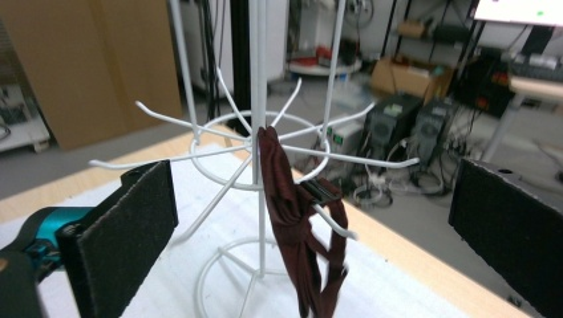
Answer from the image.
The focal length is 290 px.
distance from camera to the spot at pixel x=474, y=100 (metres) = 2.37
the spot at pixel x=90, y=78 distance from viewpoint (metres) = 1.52
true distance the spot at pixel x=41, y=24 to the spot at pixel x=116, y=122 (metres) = 0.58
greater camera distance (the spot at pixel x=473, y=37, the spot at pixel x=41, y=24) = spot at pixel x=473, y=37
